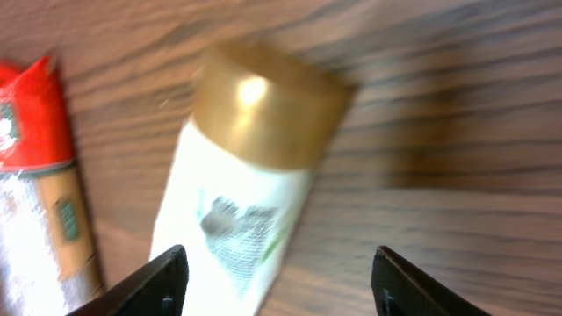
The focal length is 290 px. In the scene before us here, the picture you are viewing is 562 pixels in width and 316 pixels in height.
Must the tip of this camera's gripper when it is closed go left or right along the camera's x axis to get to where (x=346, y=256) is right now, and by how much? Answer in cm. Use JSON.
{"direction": "right", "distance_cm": 3.2}

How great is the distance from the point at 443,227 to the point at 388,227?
21 millimetres

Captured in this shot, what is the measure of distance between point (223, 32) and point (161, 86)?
0.047 m

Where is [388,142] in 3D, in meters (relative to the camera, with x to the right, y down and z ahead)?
(0.043, -0.005, 0.112)

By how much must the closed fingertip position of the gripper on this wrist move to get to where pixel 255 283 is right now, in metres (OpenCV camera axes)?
(-0.011, 0.031, 0.053)

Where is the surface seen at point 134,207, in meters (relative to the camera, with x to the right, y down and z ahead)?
(-0.094, 0.033, 0.185)

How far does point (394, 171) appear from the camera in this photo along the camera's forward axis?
11.4 cm

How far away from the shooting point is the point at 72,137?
19.0cm

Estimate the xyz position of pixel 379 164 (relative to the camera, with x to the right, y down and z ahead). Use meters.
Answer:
(0.041, 0.003, 0.115)

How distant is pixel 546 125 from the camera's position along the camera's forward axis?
0.091m

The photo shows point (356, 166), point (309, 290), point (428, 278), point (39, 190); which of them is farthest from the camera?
point (39, 190)

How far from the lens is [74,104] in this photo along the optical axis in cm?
17.9

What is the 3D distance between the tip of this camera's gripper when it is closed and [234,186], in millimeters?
38

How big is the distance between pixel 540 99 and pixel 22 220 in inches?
10.76

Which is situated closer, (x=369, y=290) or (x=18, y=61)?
(x=369, y=290)

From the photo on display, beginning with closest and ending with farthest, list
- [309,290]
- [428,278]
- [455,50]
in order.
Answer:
[428,278] < [455,50] < [309,290]

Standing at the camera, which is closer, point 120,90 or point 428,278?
point 428,278

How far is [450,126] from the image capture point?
0.334 feet

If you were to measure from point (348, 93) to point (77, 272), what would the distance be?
0.751ft

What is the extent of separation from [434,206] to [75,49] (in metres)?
0.204

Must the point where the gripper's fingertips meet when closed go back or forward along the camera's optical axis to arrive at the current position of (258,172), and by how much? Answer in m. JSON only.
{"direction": "forward", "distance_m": 0.020}

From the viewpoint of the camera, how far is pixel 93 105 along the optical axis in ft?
0.563

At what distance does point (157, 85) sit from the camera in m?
0.148

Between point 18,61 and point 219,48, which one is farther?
point 18,61

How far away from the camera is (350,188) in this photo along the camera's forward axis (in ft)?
0.405

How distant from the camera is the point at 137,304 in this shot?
0.206ft

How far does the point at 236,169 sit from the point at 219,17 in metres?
0.068
